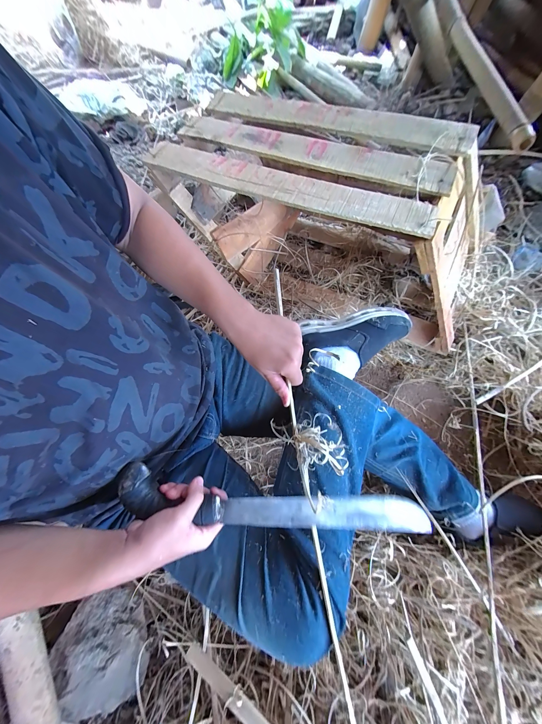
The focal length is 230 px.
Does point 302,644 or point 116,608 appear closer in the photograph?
point 302,644

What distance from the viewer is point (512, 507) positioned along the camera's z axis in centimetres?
49.2

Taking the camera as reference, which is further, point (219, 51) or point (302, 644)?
point (219, 51)

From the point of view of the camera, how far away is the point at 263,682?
1.338 ft

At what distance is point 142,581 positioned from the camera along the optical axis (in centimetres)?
47.4

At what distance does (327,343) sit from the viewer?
433 mm

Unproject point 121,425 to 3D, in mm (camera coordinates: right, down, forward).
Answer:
(-174, 74, 274)

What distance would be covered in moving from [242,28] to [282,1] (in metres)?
0.201

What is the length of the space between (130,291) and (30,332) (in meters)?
0.117

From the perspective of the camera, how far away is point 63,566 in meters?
0.232

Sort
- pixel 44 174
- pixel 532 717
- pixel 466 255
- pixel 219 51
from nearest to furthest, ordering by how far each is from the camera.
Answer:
pixel 44 174 < pixel 532 717 < pixel 466 255 < pixel 219 51

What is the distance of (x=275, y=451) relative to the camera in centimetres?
62.5

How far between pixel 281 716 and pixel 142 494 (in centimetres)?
44.8

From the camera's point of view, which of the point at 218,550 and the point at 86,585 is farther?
the point at 218,550

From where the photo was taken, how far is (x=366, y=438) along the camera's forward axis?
423mm

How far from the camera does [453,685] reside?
1.188 ft

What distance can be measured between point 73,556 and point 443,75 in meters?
1.761

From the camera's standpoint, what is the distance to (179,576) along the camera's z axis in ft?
1.098

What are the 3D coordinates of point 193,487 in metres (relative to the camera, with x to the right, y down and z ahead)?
(-0.096, 0.154, 0.288)

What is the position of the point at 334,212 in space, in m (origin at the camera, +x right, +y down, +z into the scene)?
(0.114, -0.268, 0.422)

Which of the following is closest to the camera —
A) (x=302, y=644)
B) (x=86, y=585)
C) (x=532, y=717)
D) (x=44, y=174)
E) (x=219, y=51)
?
(x=44, y=174)

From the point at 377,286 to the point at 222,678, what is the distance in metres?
0.876

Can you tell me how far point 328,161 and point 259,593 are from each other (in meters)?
0.733
